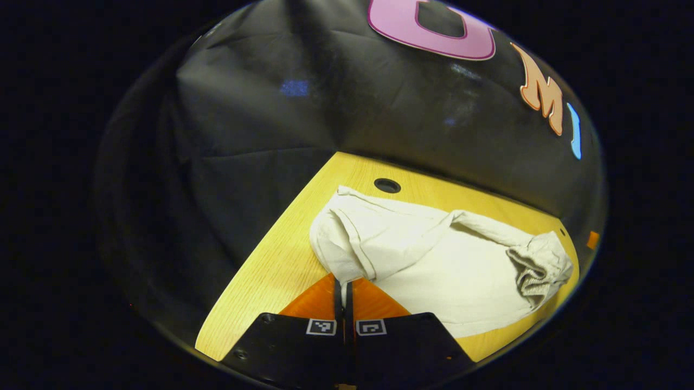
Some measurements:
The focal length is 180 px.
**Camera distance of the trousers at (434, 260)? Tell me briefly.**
18.1 centimeters from the camera.

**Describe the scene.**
A gripper with orange fingers and small black-and-white markers reaches over a light wood table where a pale garment lies loosely folded. Behind the table is a dark, creased backdrop with large colourful letters on it. The fisheye view is surrounded by black.

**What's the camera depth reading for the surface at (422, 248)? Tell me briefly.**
Close to 19.0 centimeters.

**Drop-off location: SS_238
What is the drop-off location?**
SS_238

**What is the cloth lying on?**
A light wooden table

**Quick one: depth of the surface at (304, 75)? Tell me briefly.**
Roughly 28.3 centimeters.

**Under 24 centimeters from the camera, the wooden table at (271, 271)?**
yes

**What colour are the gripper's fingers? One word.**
Orange

